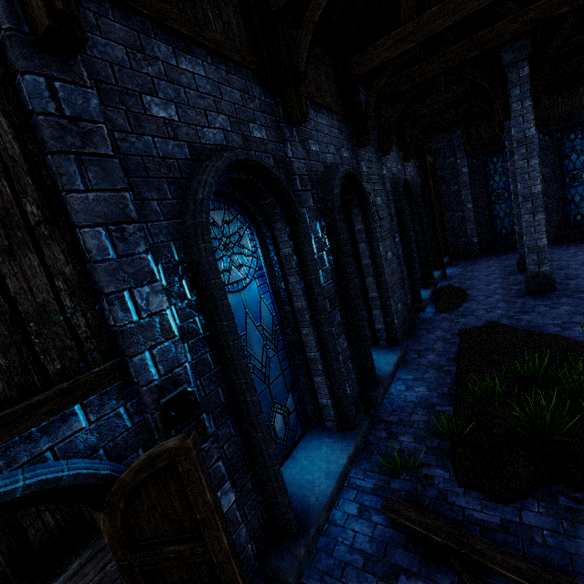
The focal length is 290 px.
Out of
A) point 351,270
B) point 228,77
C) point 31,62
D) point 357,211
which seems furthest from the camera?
point 357,211

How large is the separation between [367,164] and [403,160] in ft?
13.7

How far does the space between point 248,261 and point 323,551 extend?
146 inches

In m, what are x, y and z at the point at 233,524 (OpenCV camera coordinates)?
(-0.55, 2.17, 2.73)

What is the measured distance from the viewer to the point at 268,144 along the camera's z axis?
3.96m

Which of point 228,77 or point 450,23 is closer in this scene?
point 228,77

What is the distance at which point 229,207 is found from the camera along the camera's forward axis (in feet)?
12.5

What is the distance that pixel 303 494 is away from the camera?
3.62m

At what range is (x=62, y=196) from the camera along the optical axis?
2.00 metres

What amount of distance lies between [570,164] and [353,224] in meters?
15.0

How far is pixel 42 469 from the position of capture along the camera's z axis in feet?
5.79

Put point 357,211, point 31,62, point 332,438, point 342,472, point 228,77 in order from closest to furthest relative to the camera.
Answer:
1. point 31,62
2. point 228,77
3. point 342,472
4. point 332,438
5. point 357,211

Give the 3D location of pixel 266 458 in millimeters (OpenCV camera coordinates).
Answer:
(-258, 1689, 2969)

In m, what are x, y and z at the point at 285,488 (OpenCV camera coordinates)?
(-0.07, 2.06, 3.06)

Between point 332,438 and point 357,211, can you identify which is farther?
point 357,211

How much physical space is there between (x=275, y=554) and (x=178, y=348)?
2439mm

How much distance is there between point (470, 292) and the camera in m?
11.3

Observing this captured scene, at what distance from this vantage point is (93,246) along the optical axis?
2029 millimetres

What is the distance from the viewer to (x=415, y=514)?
3.45 meters

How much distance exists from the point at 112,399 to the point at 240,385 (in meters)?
1.07

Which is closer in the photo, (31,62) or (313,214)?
(31,62)

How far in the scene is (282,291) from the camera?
436 centimetres

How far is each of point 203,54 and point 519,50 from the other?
9.71 metres
